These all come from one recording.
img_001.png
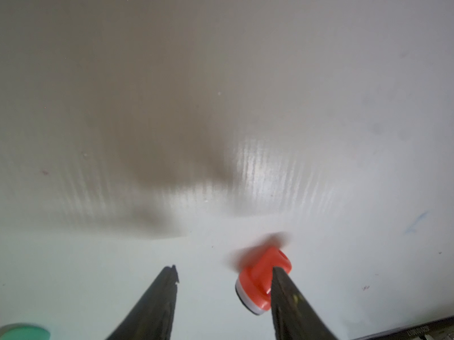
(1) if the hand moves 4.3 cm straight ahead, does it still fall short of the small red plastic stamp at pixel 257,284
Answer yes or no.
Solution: No.
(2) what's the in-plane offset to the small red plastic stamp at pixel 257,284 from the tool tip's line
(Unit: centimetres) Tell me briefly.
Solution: 2.2 cm right and 3.3 cm down.
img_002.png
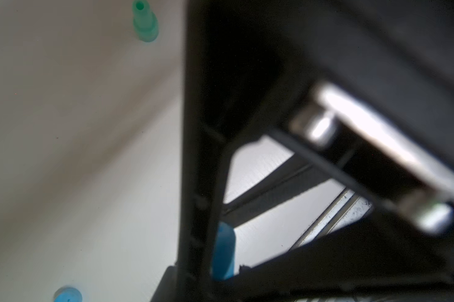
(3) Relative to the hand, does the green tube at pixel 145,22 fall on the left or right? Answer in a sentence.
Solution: I'm going with left.
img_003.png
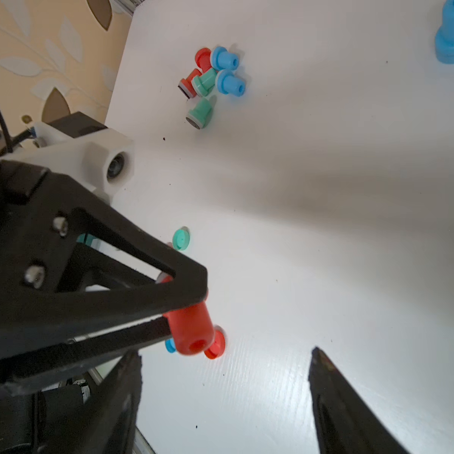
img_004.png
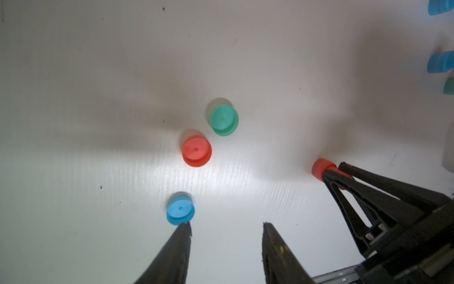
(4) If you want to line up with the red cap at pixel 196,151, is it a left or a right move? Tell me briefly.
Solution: Left.
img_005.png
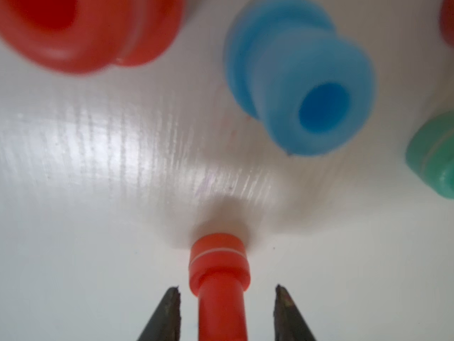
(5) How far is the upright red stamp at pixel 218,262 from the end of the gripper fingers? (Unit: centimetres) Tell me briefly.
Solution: About 1.6 cm.
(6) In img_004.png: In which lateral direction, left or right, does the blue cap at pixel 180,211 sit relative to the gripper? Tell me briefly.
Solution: Left, judging by the image.
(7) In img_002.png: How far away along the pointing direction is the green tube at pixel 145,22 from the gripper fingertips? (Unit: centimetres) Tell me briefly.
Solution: About 19.2 cm.
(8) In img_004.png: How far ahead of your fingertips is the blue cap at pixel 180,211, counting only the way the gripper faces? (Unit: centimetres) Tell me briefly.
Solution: 4.7 cm or so.
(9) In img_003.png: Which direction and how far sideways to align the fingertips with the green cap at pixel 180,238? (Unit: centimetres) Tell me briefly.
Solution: Just about 5.9 cm left.
